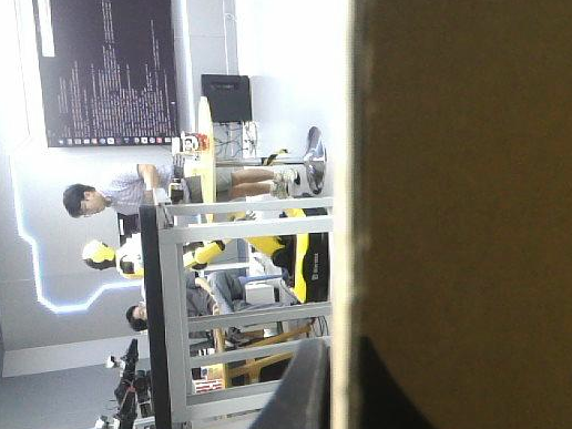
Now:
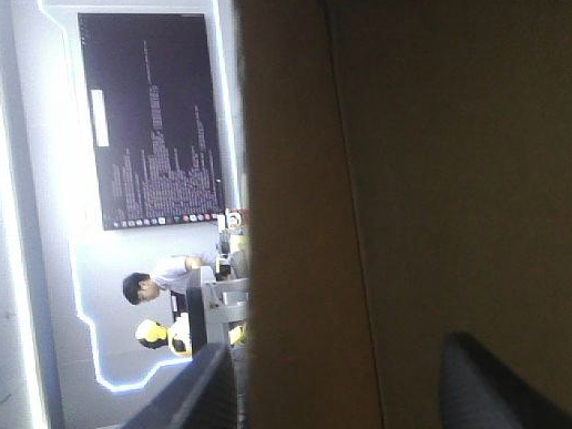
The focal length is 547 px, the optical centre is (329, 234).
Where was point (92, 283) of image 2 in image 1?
[35, 201]
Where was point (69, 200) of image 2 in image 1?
[10, 111]
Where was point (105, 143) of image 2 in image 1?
[51, 54]
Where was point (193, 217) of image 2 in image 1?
[144, 140]
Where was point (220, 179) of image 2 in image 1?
[174, 101]
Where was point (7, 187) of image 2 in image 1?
out of view
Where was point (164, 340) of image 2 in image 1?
[111, 262]
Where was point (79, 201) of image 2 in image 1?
[21, 113]
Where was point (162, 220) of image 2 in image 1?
[111, 140]
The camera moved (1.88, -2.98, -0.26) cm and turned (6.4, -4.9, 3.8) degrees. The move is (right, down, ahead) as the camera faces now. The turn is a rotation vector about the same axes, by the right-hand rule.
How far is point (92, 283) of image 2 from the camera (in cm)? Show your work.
Same point in image 1: (35, 201)
Lens distortion: small
Without the rotation = (35, 201) rotated by (-6.4, 4.9, -3.8) degrees = (93, 280)
Shift in y = 280 - 283 = -3 px, too small to triangulate
Depth by eye ≈ 546.1 cm
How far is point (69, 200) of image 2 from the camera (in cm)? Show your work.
Same point in image 1: (10, 111)
Lens distortion: small
Without the rotation = (10, 111) rotated by (-6.4, 4.9, -3.8) degrees = (69, 196)
Shift in y = 196 - 200 = -4 px, too small to triangulate
Depth by eye ≈ 525.2 cm
